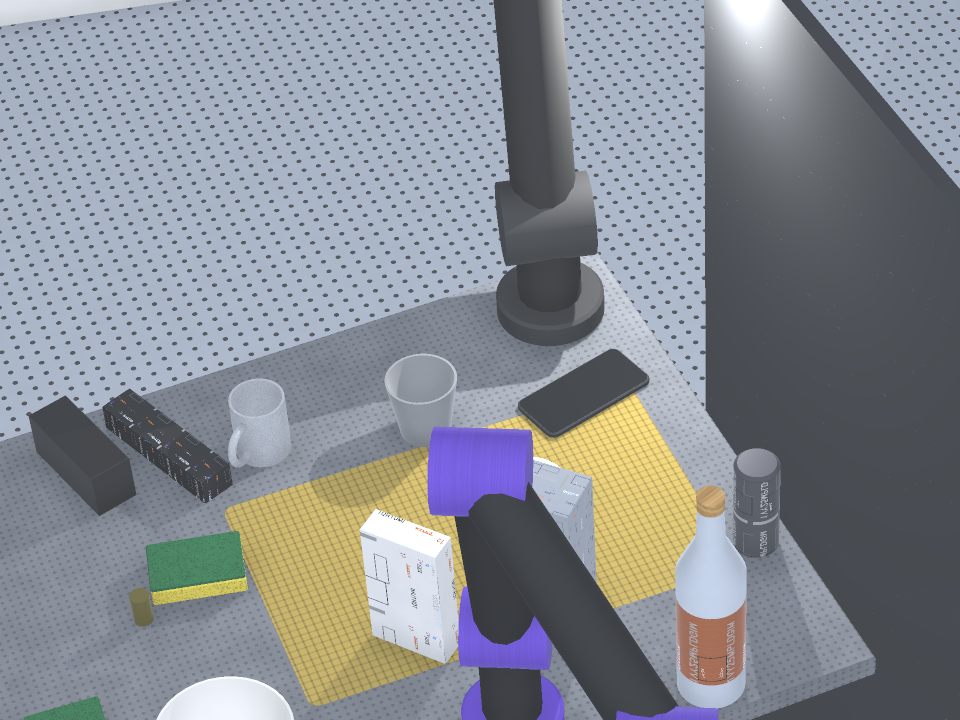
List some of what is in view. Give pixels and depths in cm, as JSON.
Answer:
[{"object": "phone", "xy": [583, 393], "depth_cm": 363.1}, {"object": "box", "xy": [410, 585], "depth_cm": 327.8}]

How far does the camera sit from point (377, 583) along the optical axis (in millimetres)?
3308

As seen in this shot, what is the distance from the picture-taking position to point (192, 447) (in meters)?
3.560

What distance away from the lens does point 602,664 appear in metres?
2.776

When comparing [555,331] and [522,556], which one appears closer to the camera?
[522,556]

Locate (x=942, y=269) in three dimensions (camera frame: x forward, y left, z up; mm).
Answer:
(3219, -500, 98)

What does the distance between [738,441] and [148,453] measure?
2.887ft

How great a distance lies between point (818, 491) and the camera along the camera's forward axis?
3809mm

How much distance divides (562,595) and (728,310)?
3.890ft

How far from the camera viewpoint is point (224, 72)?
220.92 inches

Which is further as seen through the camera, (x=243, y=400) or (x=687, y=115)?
(x=687, y=115)

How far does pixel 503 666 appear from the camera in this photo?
10.311 ft

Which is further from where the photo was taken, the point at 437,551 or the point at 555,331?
the point at 555,331

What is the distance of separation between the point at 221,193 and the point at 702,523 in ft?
7.883

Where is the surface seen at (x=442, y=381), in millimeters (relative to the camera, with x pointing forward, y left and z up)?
(3594, 45, -26)

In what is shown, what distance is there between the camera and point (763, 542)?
11.194 feet

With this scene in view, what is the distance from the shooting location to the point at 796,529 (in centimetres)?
393.6

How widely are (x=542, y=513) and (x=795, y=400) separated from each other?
1.017 metres
